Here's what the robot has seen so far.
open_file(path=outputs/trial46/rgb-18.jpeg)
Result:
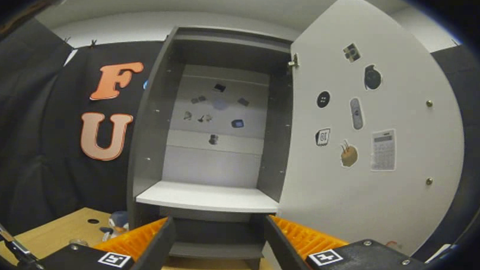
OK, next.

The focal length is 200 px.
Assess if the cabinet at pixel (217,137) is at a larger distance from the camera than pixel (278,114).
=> yes
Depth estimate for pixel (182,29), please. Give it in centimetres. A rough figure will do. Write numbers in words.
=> fifty-four centimetres
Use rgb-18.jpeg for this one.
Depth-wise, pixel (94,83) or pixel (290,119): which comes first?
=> pixel (290,119)
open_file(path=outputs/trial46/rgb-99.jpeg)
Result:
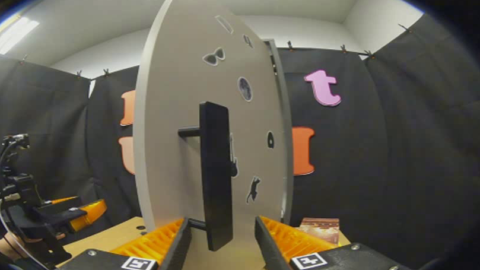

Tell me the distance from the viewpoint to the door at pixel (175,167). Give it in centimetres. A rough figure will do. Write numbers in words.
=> thirteen centimetres
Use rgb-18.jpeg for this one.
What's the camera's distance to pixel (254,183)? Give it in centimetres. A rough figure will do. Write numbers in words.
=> seventy-nine centimetres
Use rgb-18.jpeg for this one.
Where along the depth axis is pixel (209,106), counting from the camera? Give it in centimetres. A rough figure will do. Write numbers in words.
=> eighty centimetres
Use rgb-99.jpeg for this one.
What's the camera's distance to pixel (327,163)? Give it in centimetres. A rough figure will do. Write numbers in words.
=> ninety centimetres
